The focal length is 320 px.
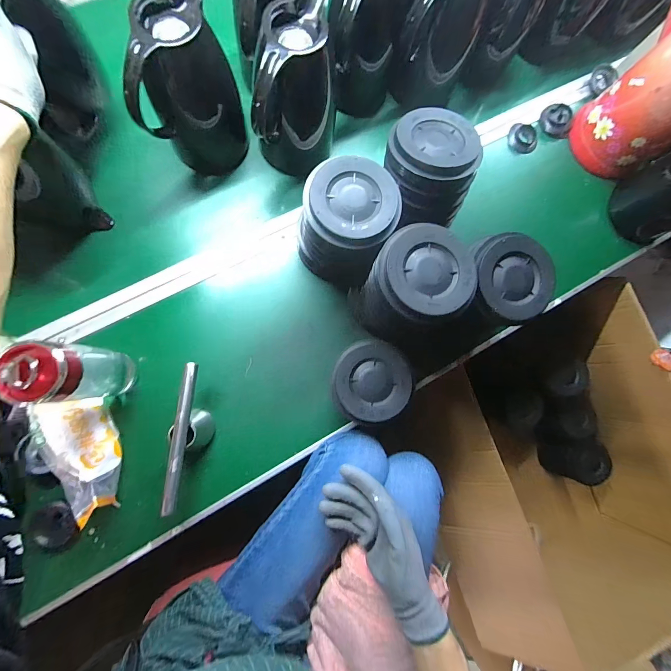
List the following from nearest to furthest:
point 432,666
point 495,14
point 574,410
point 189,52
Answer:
1. point 432,666
2. point 189,52
3. point 495,14
4. point 574,410

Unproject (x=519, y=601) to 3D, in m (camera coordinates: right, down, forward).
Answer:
(0.350, 0.504, 0.601)

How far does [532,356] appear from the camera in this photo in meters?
0.89

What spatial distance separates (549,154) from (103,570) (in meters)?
1.05

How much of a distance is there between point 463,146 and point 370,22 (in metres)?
0.24

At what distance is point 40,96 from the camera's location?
29.9 cm

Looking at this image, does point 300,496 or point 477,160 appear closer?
point 477,160

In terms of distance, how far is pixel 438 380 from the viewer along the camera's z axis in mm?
634

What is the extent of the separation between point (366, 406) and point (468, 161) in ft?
1.14

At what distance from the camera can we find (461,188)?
424mm

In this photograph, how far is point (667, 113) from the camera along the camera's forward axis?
49.0 centimetres

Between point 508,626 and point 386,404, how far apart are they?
58.3 centimetres

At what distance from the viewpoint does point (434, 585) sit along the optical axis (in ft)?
1.56

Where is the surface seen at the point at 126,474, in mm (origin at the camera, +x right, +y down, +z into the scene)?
(-316, 209, 477)

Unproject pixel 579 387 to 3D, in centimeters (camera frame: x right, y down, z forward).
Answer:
(61.1, 13.0, 79.3)

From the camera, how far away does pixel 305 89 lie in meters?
0.44

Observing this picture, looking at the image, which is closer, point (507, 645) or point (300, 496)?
point (300, 496)

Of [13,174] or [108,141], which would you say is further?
[108,141]

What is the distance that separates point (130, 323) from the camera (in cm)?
49.8

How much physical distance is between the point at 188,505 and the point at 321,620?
25.2 cm

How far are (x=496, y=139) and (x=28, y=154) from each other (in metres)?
0.77

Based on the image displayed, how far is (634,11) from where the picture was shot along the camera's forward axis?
62.2 centimetres

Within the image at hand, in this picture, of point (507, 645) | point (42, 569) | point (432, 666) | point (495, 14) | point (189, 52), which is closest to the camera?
point (432, 666)
